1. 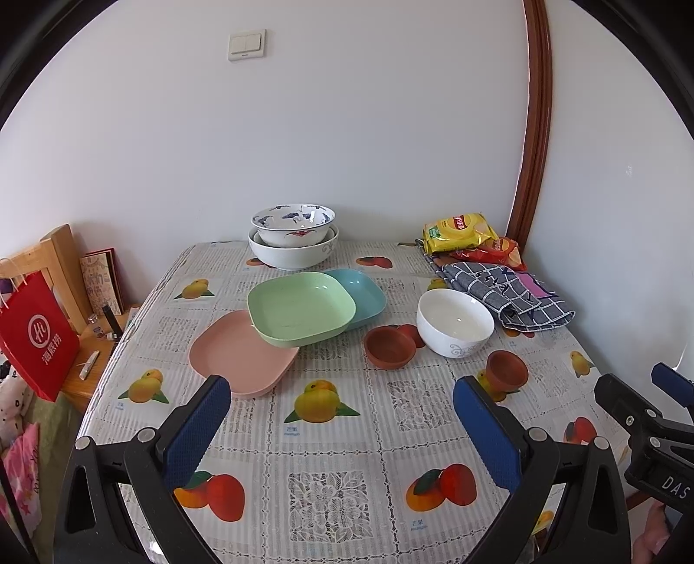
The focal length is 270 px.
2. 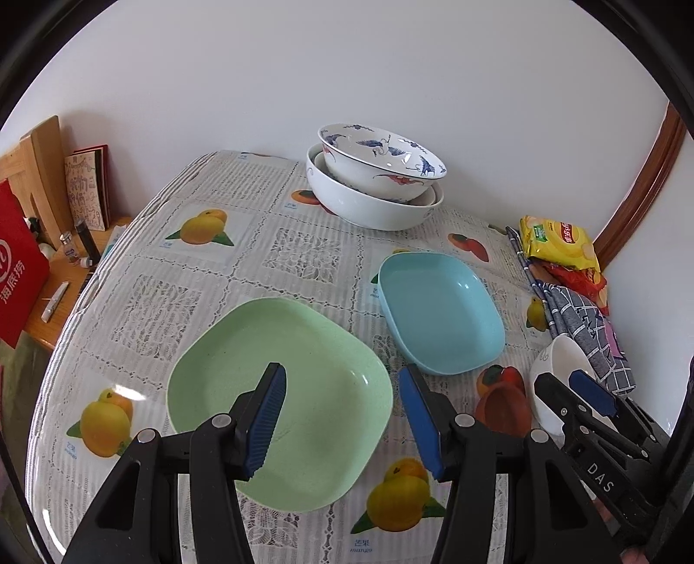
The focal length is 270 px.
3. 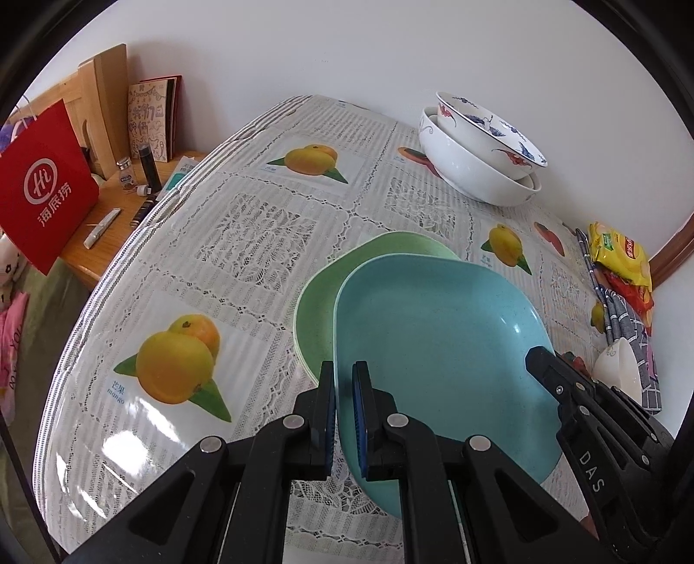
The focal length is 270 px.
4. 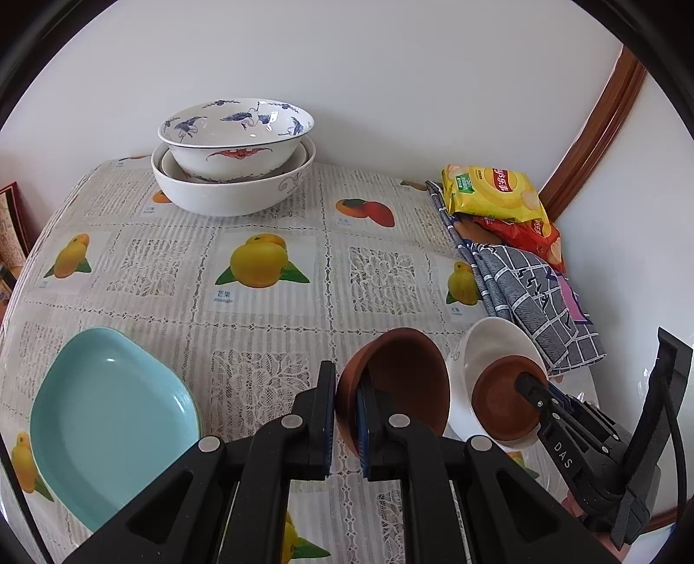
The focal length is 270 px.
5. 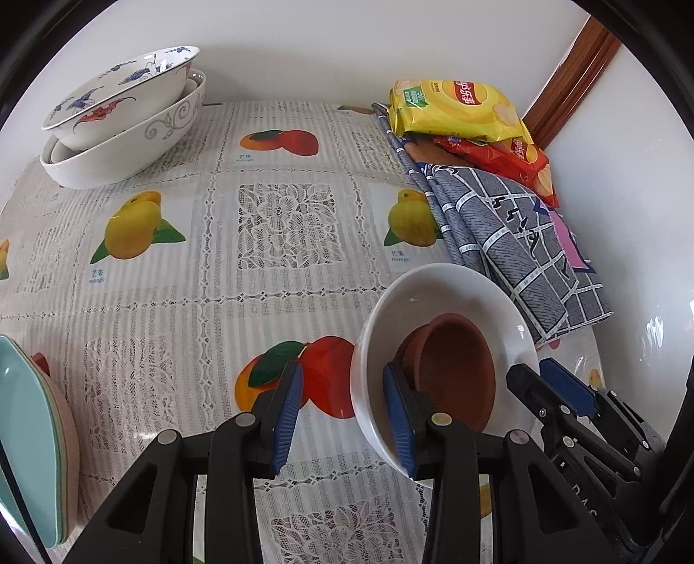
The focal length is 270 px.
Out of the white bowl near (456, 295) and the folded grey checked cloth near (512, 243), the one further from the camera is the folded grey checked cloth.
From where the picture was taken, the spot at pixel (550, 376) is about 14.0 centimeters away.
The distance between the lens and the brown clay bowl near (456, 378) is 13.8 centimeters.
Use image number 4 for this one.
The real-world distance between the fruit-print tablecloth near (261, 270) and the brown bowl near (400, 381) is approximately 17.2 centimeters.
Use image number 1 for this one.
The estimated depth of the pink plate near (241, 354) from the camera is 35.2 centimeters.
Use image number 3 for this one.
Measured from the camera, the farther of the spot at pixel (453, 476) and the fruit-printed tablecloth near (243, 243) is the fruit-printed tablecloth near (243, 243).
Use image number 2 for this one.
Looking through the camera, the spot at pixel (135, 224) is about 26.0 centimeters away.
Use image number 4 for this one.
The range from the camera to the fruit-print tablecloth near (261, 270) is 24.5 centimeters.
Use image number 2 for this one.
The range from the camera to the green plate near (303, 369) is 20.6 centimeters.
